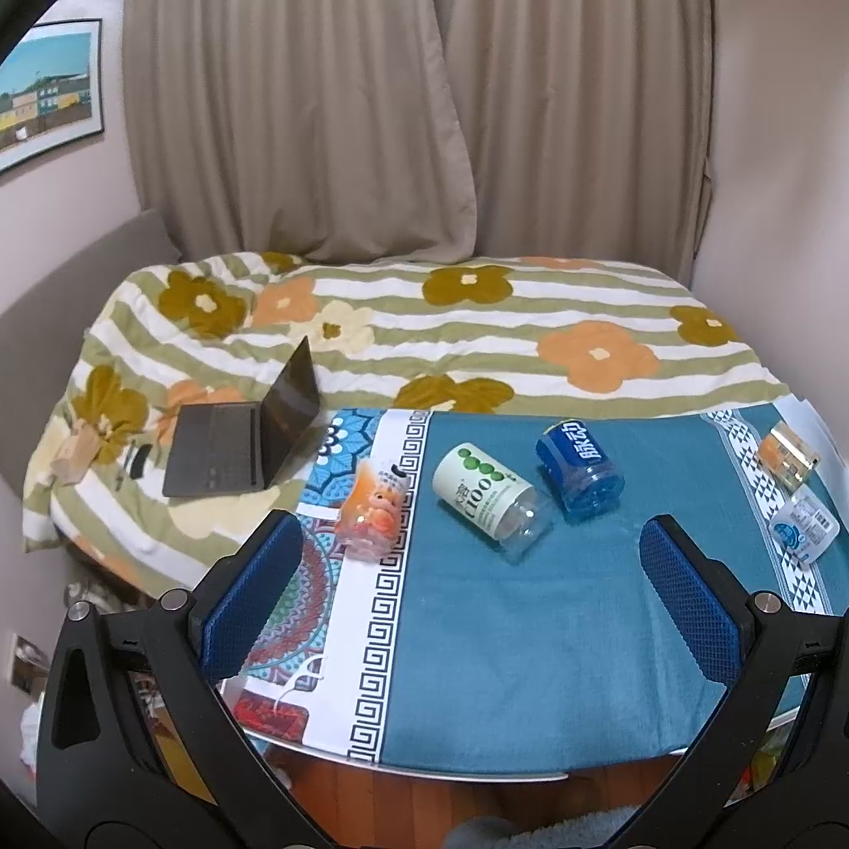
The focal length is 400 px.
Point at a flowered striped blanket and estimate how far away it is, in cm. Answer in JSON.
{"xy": [462, 326], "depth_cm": 102.1}
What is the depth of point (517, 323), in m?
1.026
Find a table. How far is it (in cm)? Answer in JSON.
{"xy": [541, 640], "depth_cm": 30.2}
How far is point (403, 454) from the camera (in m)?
0.468
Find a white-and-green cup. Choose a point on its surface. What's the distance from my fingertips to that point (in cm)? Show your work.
Where the fingertips would meet: pixel (472, 507), depth ≈ 13.1 cm
White-and-green cup: pixel (489, 499), depth ≈ 35.3 cm
Ahead = object depth - fingertip depth = 35.3 - 13.1 = 22.2 cm
Right of the fingertips ≈ 1.4 cm
Down from the fingertips ≈ 5.2 cm
Distance = √(ahead² + right² + down²) = √(22.2² + 1.4² + 5.2²) = 22.8 cm
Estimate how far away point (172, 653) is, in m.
0.048
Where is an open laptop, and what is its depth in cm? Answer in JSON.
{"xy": [247, 431], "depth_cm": 76.8}
